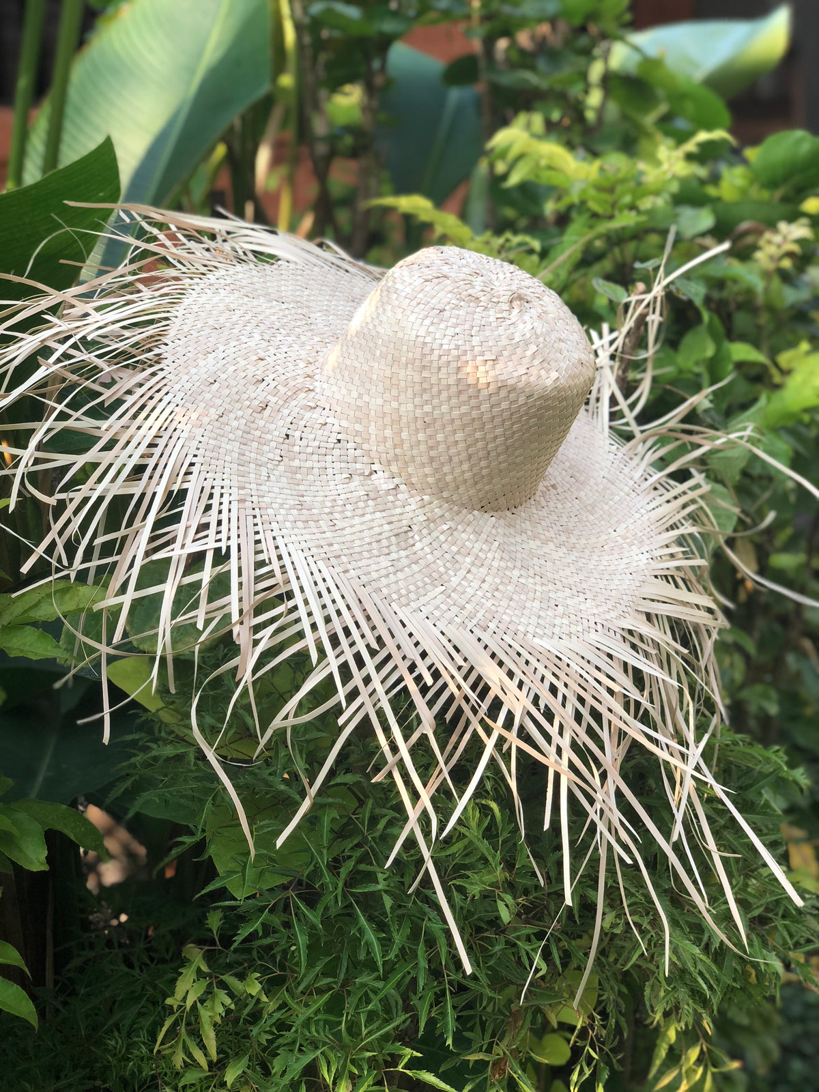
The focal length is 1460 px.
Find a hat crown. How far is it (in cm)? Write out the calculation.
Position in the image: (461, 378)
Edges: (369, 295), (553, 456)
Size in pixels = sqrt((553 - 369)**2 + (456 - 295)**2) = 244 px
Real size ~ 17.5 cm
Distance from the camera = focal length * real size / size in pixels = 1460 * 17.5 / 244 = 104.7 cm
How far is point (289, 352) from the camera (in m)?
1.09
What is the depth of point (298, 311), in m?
1.15
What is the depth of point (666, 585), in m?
1.11
